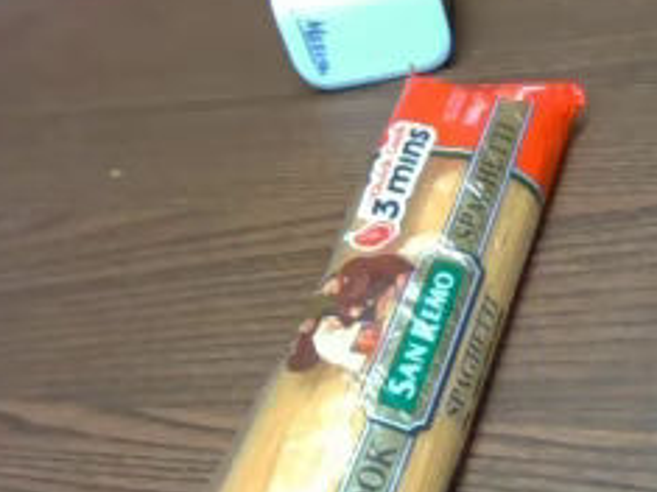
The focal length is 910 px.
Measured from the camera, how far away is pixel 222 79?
22.88 inches

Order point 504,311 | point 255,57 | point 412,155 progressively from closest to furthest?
point 504,311 → point 412,155 → point 255,57

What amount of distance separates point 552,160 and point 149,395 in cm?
20.3

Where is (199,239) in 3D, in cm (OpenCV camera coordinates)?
(-6.0, -0.2, 47.7)

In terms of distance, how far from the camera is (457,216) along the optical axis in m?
0.364

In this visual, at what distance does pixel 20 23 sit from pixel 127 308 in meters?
0.351

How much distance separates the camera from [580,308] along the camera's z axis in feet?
1.166

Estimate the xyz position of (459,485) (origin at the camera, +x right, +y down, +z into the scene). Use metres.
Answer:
(0.047, 0.086, 0.320)

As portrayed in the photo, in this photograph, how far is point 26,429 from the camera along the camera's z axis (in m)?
0.427

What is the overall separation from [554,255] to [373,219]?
7.9cm

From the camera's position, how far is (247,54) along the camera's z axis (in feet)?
1.937

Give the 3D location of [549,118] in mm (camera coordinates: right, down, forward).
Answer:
(99, -58, 404)

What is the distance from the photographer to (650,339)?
1.086ft

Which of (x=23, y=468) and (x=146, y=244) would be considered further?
(x=146, y=244)

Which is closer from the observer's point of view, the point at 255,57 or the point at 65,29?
the point at 255,57

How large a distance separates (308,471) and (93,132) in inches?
13.38

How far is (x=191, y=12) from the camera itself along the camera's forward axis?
65.8cm

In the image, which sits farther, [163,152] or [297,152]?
[163,152]

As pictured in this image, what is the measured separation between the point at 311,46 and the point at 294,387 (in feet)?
0.782

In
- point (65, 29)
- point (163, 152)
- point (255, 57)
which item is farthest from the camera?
point (65, 29)

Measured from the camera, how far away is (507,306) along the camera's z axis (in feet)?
1.173

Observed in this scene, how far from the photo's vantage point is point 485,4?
0.540 meters
